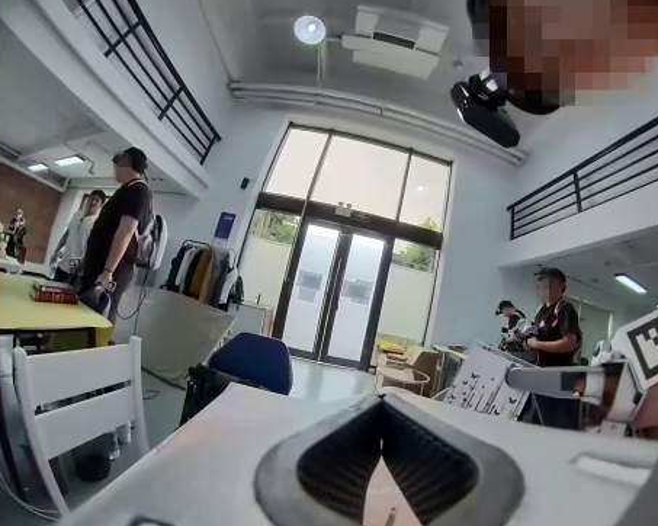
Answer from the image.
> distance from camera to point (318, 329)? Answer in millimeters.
It's about 3732 mm away.
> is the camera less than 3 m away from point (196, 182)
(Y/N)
N.
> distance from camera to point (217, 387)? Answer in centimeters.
93.6 cm, roughly.
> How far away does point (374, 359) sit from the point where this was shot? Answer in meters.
I'd say 3.524 m.
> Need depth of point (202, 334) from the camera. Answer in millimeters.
It's about 2376 mm away.
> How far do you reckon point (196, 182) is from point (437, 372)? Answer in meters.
Looks like 4.976 m.
